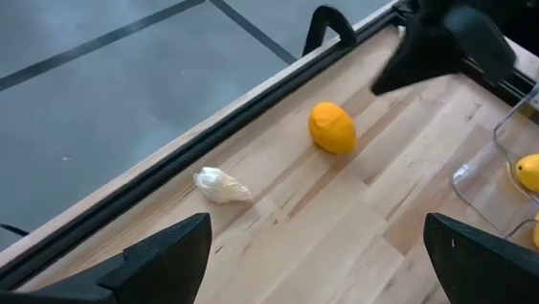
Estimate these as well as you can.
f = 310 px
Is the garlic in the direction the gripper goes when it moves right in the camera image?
no
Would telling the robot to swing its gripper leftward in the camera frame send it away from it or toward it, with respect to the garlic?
toward it
